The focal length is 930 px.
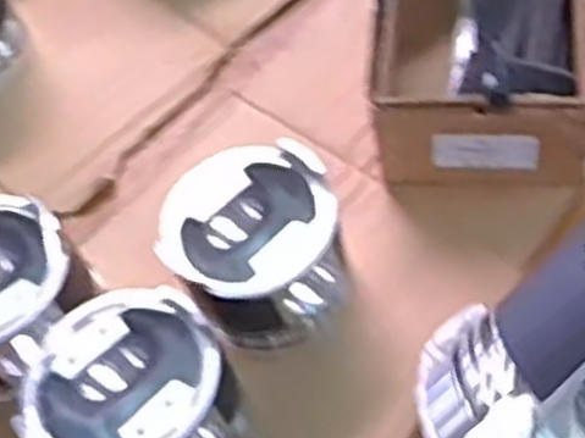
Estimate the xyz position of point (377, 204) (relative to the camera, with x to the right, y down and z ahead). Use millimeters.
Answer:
(62, -11, 667)

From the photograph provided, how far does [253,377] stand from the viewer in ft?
2.056

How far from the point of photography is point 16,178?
73.1 centimetres

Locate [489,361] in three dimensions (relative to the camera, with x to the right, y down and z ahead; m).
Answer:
(0.079, 0.057, 0.370)

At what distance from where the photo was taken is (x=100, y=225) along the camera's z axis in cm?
70.4

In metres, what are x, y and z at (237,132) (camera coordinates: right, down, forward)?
(-0.038, -0.066, 0.719)

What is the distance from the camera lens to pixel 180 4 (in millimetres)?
790

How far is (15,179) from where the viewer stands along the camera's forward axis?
0.730m

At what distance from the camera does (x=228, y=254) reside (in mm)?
605

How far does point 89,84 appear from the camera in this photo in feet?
2.494

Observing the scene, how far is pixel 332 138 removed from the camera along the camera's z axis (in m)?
0.701

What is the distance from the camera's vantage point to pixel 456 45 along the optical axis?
0.697 meters
